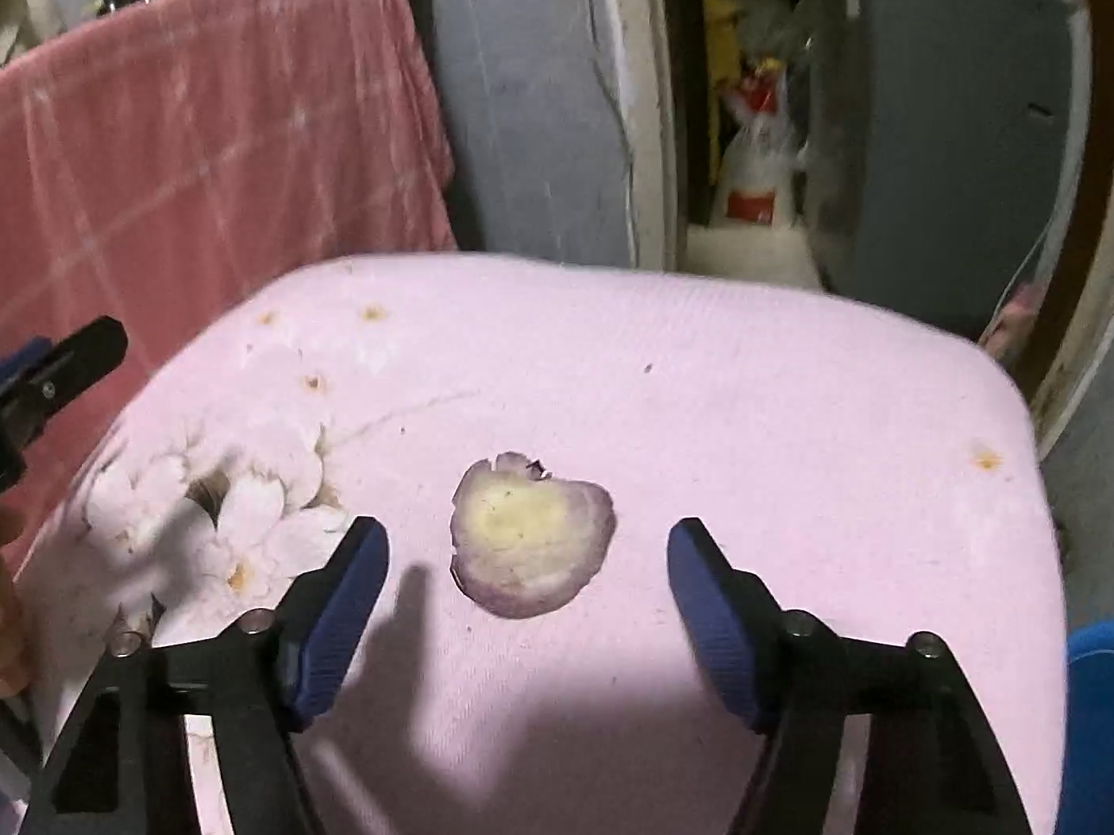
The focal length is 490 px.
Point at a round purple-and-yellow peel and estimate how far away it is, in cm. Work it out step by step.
Position in the image: (533, 536)
Opposite edges: (453, 512), (599, 571)
Size in pixels = sqrt((599 - 453)^2 + (571 - 512)^2) = 157 px
True size ≈ 4.3 cm
Distance from the camera = focal length * true size / size in pixels = 490 * 4.3 / 157 = 13.4 cm
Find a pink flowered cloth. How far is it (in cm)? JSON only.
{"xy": [725, 407], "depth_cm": 15.9}
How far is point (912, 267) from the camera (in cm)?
71.8
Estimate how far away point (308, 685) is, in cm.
6.2
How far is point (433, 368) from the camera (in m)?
0.20
